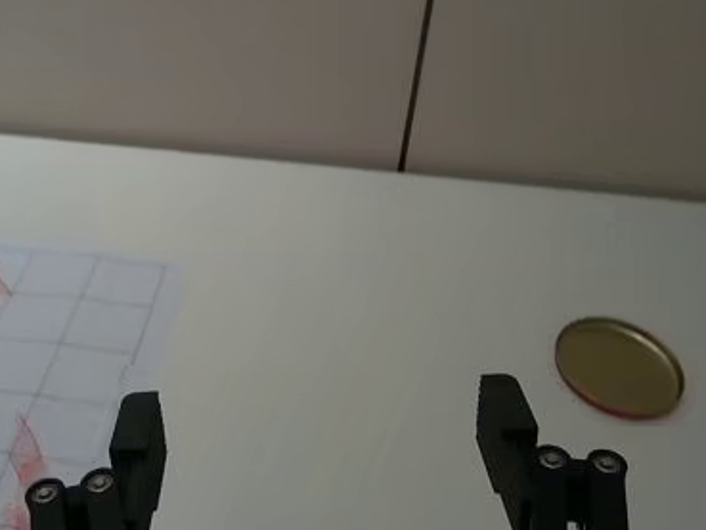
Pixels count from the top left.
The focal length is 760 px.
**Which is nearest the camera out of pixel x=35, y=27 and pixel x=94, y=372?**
pixel x=94, y=372

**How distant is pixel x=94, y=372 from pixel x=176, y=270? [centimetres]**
8.0

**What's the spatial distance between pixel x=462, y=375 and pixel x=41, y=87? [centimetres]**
34.4

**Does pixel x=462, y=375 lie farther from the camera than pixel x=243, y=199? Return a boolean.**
False

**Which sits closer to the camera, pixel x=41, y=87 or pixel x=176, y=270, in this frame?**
pixel x=176, y=270

